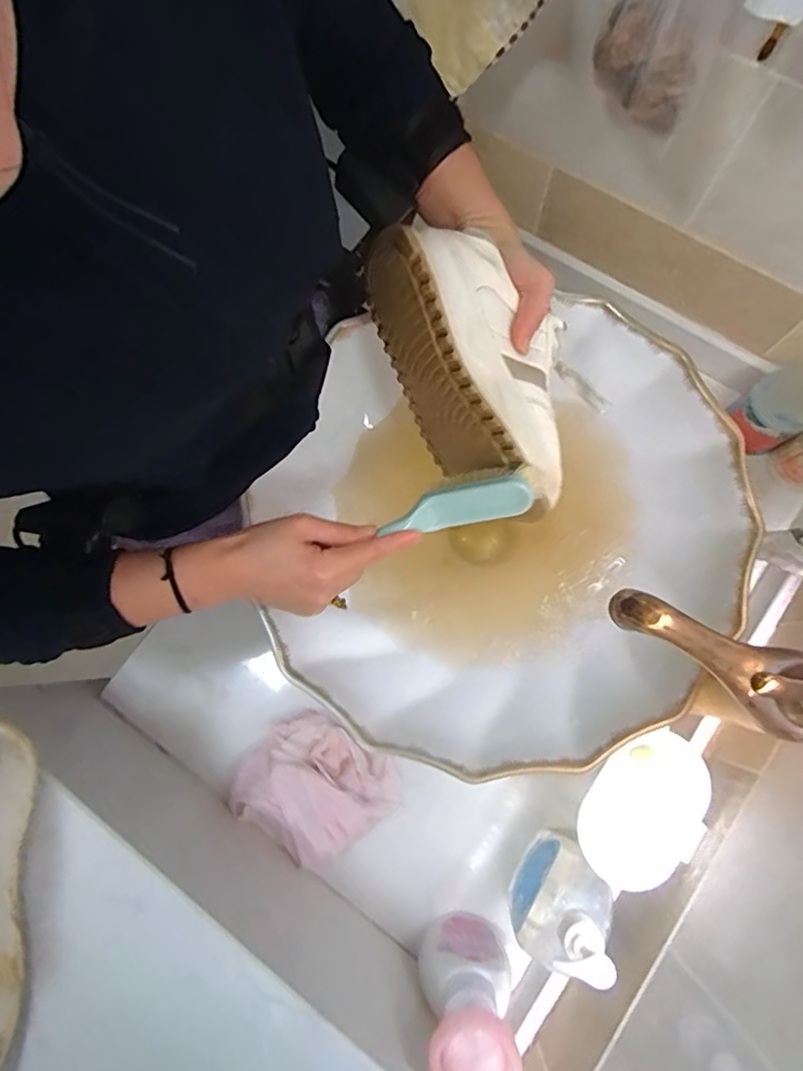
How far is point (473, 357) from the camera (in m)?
0.413
